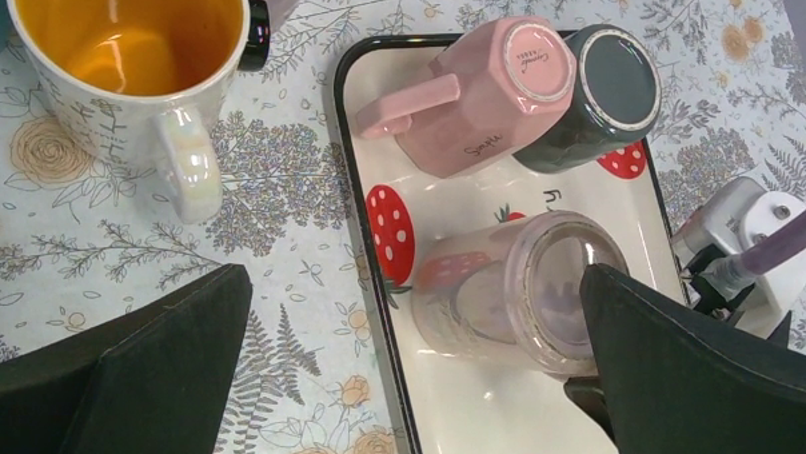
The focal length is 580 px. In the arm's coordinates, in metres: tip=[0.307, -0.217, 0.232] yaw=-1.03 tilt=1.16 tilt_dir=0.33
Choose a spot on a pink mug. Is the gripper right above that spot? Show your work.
Pink mug: at (465, 116)
Spot straight below the gripper: (259, 305)
Error right in the picture ≈ 0.092 m
Error up in the picture ≈ 0.105 m
Picture right, in the arm's axes = (cos(yaw), sin(yaw)) = (cos(-1.03), sin(-1.03)) = (0.515, -0.857)
Picture up, in the arm's axes = (-sin(yaw), cos(yaw)) = (0.857, 0.515)
Move = error right × picture right + error up × picture up = 0.092 × (0.515, -0.857) + 0.105 × (0.857, 0.515) = (0.137, -0.025) m
New position = tip + move = (0.307, -0.217) + (0.137, -0.025) = (0.444, -0.242) m
Length of the move = √(0.137² + (-0.025)²) = 0.139 m
Lined up (within 0.02 m)? 0.139 ≥ 0.02, so no
